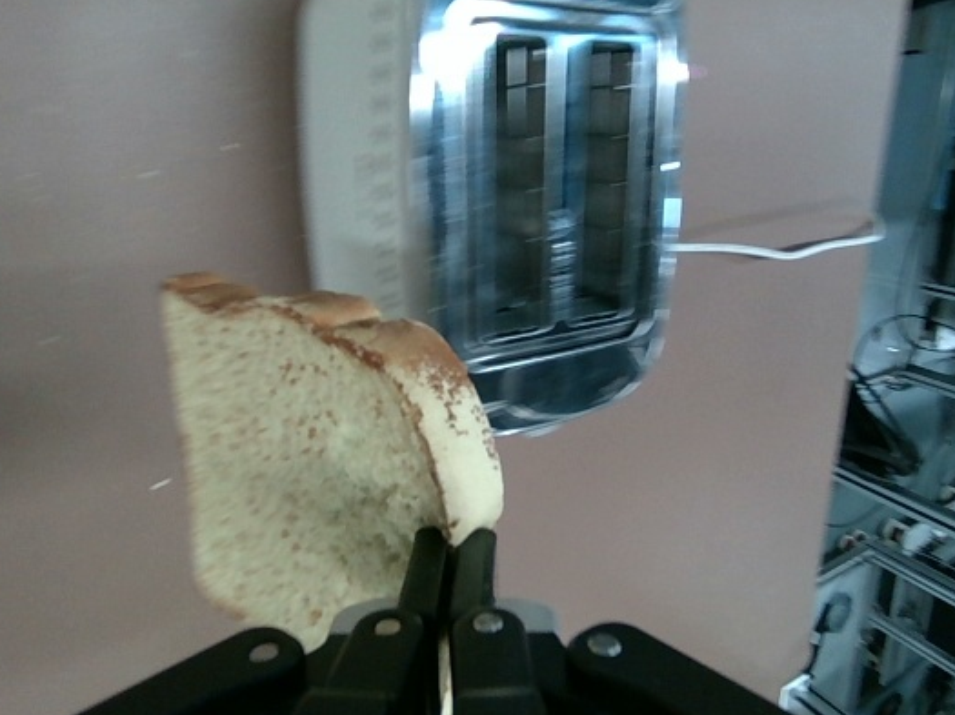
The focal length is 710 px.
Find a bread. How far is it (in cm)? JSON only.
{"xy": [337, 435], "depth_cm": 17.4}
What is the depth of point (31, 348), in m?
0.390
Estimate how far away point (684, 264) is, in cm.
64.7
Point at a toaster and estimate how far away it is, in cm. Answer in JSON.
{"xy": [493, 62], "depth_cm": 30.0}
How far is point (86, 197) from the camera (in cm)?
38.6
